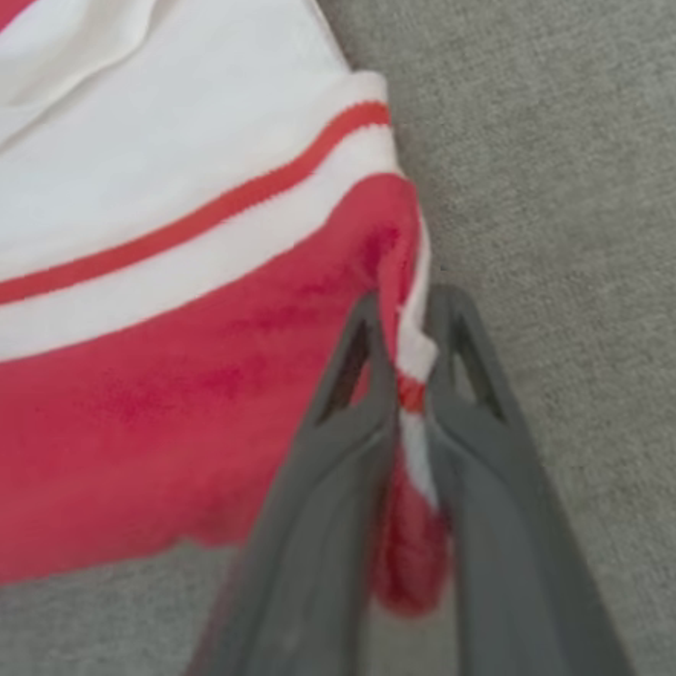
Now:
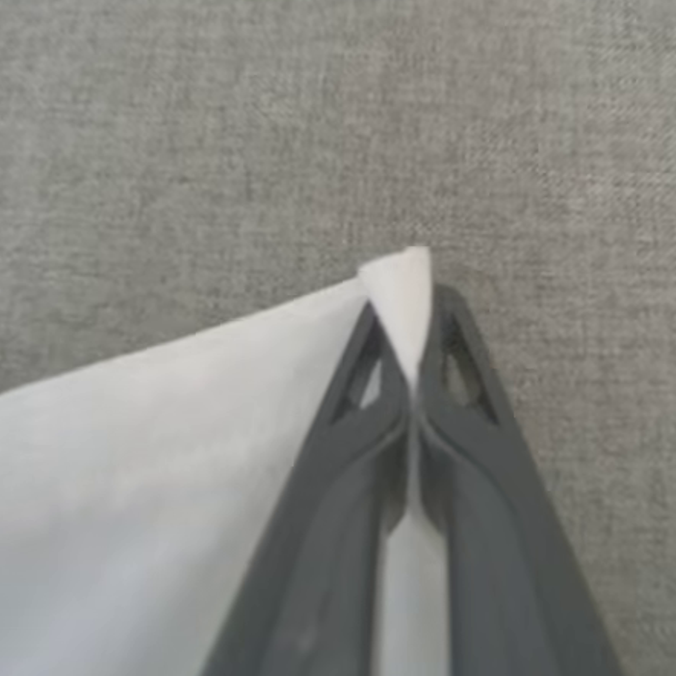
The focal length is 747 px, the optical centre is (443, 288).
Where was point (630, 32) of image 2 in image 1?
out of view
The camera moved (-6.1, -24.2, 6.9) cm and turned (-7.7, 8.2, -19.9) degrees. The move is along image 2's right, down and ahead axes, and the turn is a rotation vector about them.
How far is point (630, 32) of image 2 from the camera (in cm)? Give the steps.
Same point in image 1: out of view, so can't triangulate
Estimated depth ≈ 11.8 cm
